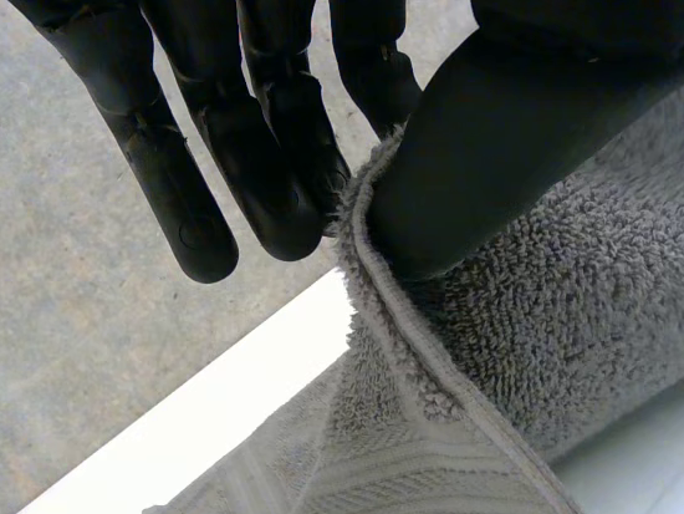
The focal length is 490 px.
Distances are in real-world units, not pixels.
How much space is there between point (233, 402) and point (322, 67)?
1.518ft

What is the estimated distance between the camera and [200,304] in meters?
0.648

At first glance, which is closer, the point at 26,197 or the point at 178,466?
the point at 178,466

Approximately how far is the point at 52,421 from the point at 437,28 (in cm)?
76.4

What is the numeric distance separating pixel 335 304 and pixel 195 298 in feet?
0.615

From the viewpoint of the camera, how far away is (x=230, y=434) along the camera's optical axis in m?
0.485

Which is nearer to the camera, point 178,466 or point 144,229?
point 178,466

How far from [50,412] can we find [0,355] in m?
0.089

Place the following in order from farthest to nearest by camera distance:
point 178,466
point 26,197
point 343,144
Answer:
point 343,144
point 26,197
point 178,466

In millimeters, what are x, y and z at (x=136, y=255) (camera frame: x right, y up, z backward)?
(-258, 1, -614)

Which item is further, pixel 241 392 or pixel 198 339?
pixel 198 339

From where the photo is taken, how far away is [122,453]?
1.864 feet

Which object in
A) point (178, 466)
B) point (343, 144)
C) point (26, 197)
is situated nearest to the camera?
point (178, 466)

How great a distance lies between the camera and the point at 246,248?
2.180 feet

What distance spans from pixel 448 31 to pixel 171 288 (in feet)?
1.854

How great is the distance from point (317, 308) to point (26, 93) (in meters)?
0.418

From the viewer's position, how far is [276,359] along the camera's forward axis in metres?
0.566

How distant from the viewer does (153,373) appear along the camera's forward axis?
0.631 m

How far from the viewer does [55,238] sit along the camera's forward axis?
579 millimetres

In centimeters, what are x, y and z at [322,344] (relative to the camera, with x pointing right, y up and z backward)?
(-2.1, -9.6, -53.9)

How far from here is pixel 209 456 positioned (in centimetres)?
47.0

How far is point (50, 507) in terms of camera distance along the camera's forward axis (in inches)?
21.44

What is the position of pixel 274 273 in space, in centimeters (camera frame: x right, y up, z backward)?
(-9.4, -2.3, -68.2)
